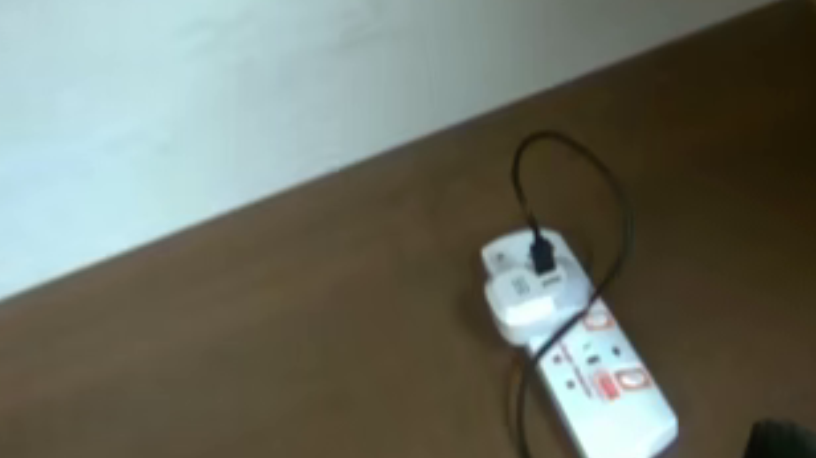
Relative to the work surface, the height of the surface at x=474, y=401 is 0.0 cm.
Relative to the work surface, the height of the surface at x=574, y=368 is 2.7 cm.
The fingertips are 46.7 cm off the work surface.
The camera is 55.0 cm above the work surface.
